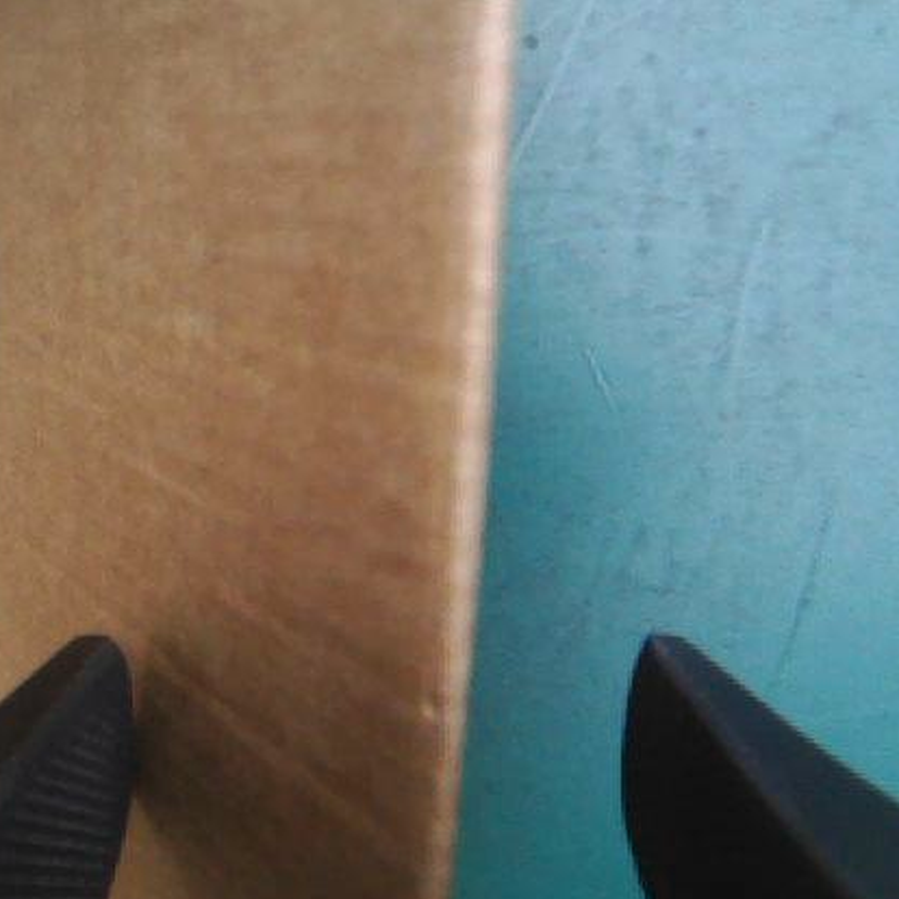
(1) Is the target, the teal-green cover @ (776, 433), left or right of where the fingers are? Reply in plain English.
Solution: The teal-green cover is positioned to the gripper's right.
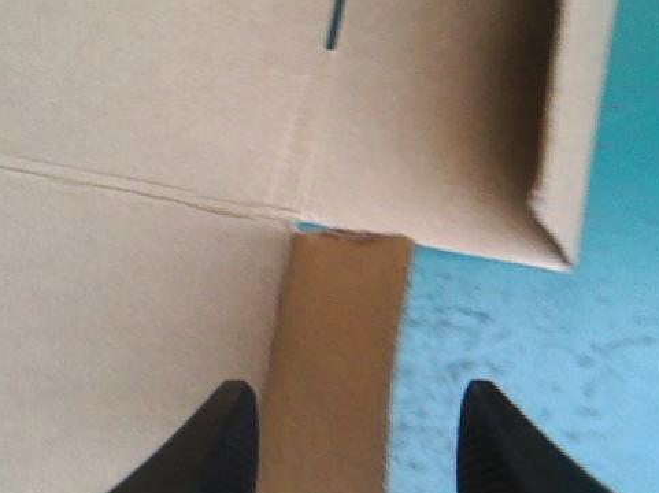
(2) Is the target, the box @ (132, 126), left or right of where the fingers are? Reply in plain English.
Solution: The box is positioned to the gripper's left.
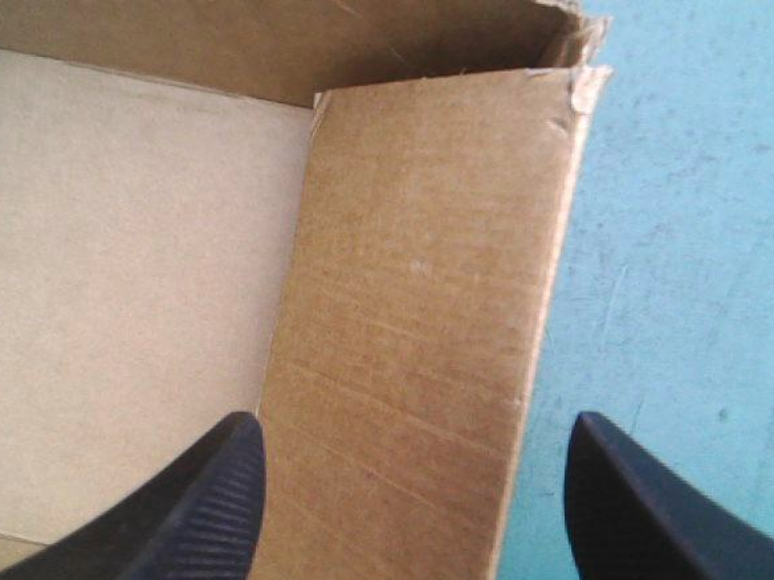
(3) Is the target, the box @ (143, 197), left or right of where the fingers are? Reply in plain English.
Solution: The box is positioned to the gripper's left.
